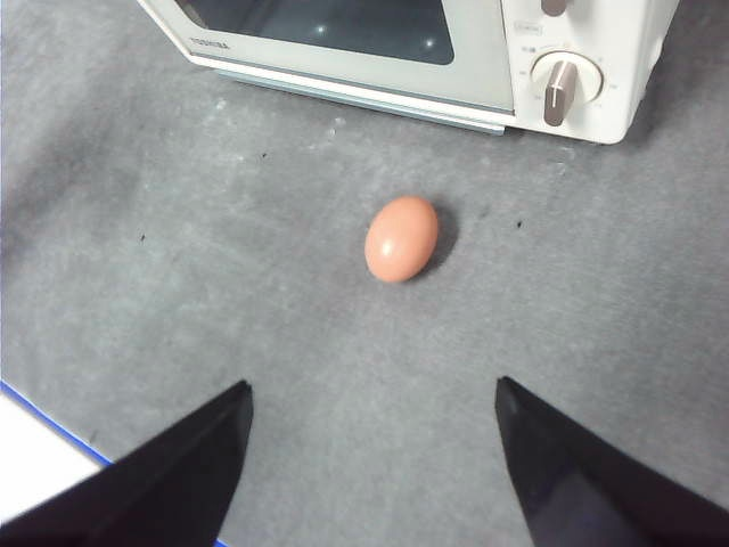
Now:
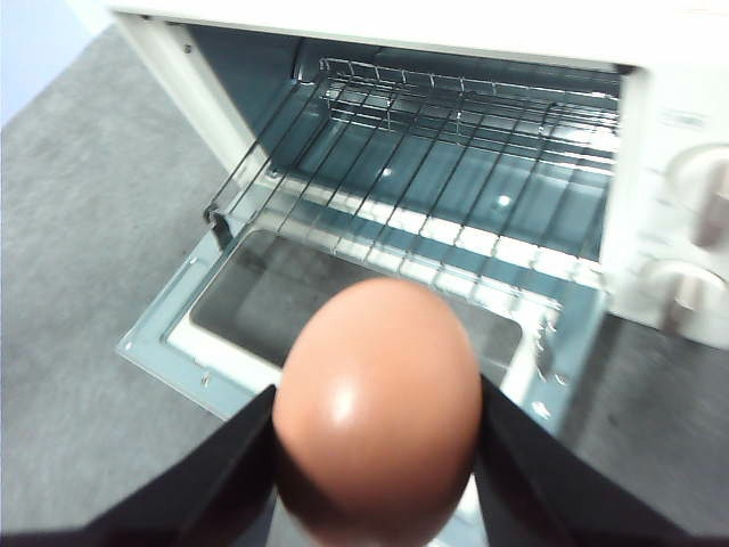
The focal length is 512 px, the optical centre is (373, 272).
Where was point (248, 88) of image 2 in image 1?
out of view
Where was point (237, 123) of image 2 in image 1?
out of view
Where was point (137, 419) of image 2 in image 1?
[112, 271]
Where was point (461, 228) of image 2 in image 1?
[382, 59]
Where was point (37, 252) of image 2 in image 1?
[6, 141]
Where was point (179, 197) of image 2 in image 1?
[132, 75]
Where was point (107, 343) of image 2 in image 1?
[79, 212]
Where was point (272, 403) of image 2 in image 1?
on the gripper
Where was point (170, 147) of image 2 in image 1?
[119, 29]
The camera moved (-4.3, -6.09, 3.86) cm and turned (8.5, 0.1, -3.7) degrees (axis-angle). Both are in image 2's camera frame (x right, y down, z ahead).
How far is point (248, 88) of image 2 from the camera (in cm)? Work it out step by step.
Same point in image 1: out of view, so can't triangulate
Depth by eye ≈ 37.8 cm
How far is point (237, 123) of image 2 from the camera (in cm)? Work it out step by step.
Same point in image 1: out of view, so can't triangulate
Depth by eye ≈ 37.3 cm
